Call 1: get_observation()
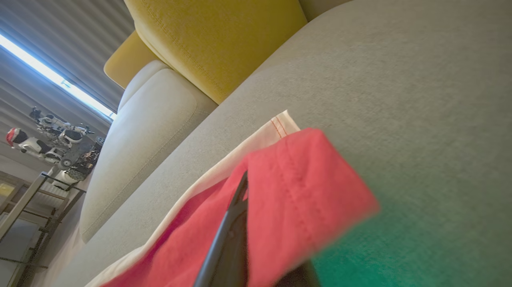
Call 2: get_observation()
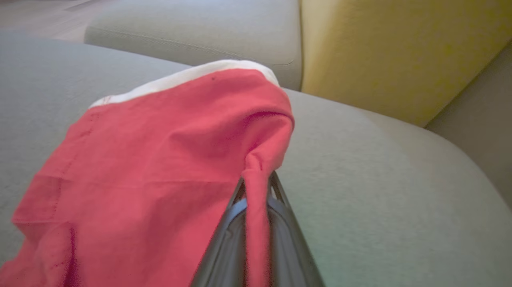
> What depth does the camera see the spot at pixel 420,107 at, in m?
0.420 m.
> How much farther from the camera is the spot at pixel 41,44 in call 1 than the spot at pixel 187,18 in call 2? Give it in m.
1.865 m.
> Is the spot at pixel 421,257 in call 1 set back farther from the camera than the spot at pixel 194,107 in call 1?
No.
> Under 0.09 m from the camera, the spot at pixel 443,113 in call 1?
No.
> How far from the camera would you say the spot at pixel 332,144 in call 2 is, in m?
0.247 m.
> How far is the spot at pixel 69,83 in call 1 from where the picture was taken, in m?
2.673 m.
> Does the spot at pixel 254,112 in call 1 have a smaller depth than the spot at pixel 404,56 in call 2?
Yes.
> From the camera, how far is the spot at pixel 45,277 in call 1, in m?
1.494 m.
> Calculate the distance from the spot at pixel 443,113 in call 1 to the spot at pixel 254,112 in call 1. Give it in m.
0.177 m.
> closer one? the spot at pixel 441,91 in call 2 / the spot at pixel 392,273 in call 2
The spot at pixel 392,273 in call 2.
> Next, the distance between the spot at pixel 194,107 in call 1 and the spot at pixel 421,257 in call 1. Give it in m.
0.564 m.
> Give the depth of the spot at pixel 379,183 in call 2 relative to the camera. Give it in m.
0.219 m.
